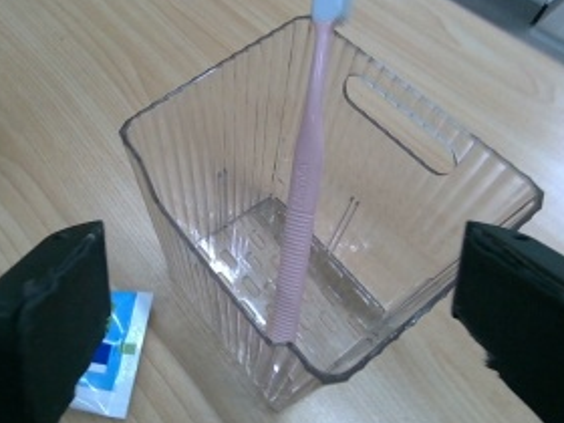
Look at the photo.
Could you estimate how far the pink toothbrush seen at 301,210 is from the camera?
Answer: About 18.4cm.
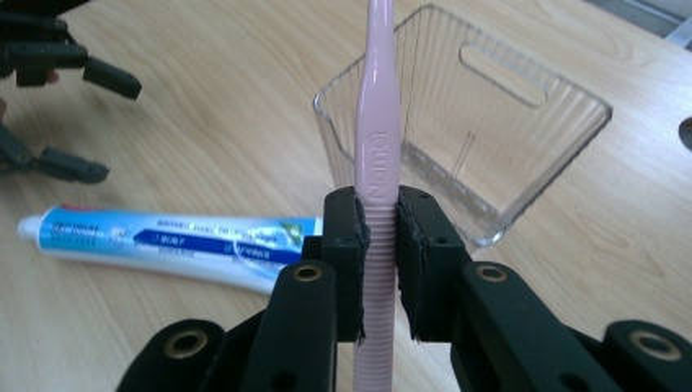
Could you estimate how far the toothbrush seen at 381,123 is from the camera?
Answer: About 9.5cm.
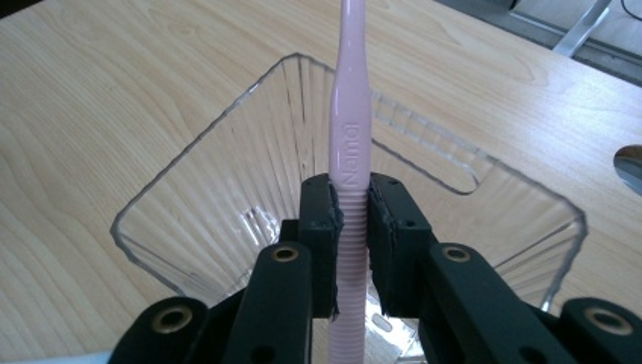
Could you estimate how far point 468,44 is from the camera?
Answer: About 30.0cm.
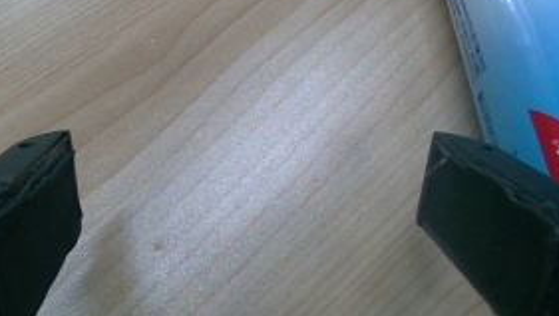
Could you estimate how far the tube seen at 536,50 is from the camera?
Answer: About 12.3cm.
